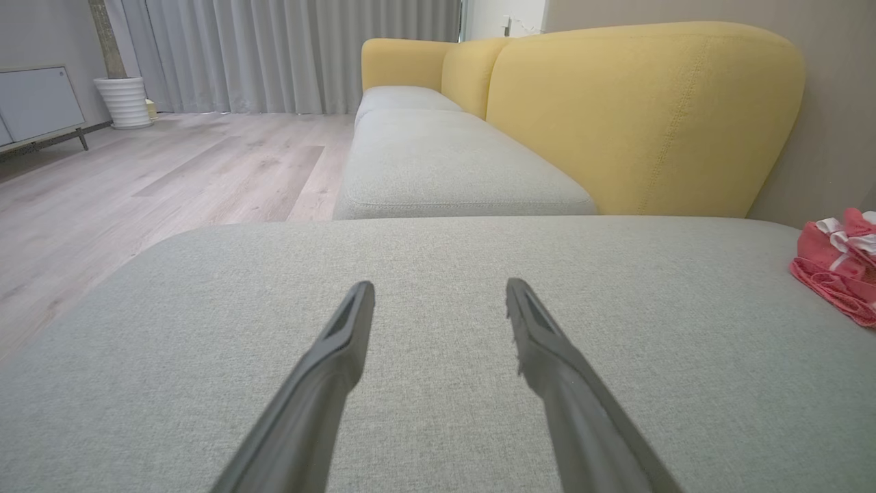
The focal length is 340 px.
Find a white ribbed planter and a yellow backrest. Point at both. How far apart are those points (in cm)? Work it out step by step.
White ribbed planter: pixel (123, 91), depth ≈ 244.3 cm
Yellow backrest: pixel (652, 107), depth ≈ 62.6 cm
Offset across the image ≈ 300.6 cm
Depth offset = 244.3 − 62.6 = 181.7 cm
Straight-line distance = √(offset across the image² + depth offset²) = √(300.6² + 181.7²) = 351.2 cm
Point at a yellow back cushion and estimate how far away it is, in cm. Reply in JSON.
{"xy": [469, 59], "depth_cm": 179.8}
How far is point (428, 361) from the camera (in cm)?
25.4
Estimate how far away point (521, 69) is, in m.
1.184
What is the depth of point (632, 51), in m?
0.690
